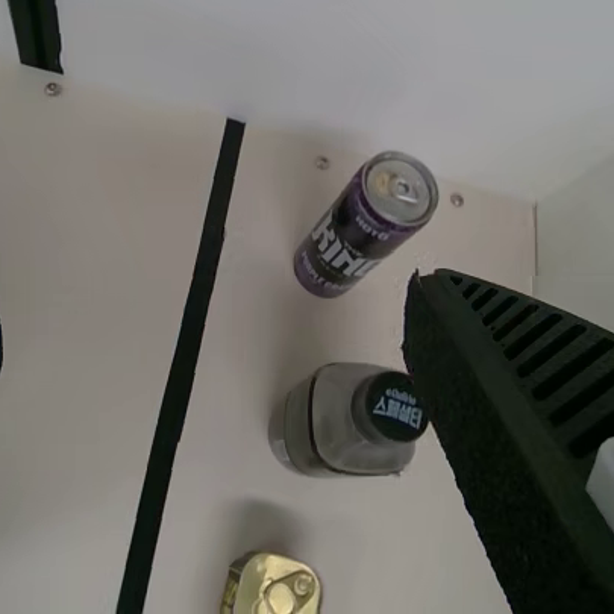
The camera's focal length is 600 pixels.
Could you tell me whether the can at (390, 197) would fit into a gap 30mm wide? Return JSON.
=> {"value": false}
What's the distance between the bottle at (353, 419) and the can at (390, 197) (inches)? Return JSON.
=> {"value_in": 5.7}
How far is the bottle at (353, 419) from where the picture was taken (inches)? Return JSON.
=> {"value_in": 12.8}
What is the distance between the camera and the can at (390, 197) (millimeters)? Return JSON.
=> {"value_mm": 386}
